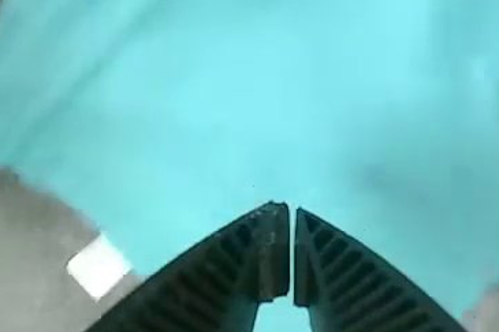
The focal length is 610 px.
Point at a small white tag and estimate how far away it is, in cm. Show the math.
Location: (99, 265)
Opposite edges: (82, 251), (115, 284)
Span in the image = sqrt((115 - 82)**2 + (284 - 251)**2) = 47 px
True span ~ 1.6 cm
Depth = focal length * true span / span in the image = 610 * 1.6 / 47 = 20.8 cm
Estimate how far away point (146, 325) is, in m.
0.093
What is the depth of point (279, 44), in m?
0.185
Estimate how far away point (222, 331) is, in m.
0.095
